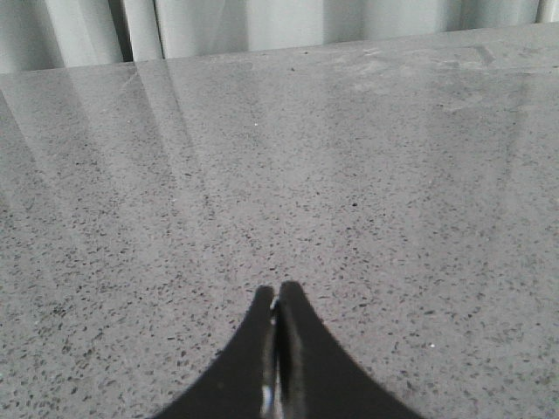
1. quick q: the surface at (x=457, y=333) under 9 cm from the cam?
No
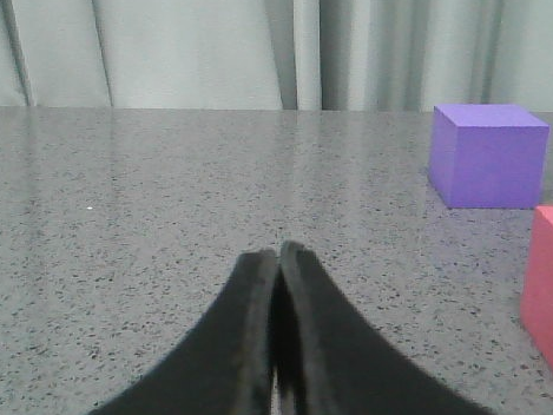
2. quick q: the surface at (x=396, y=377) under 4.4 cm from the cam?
No
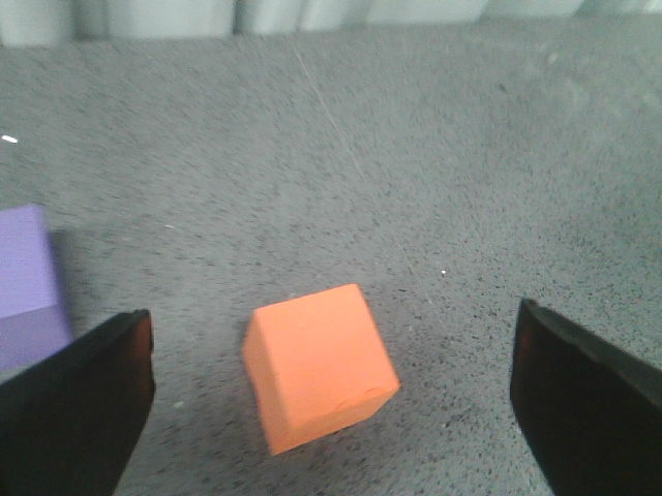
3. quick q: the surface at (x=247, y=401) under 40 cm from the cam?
Yes
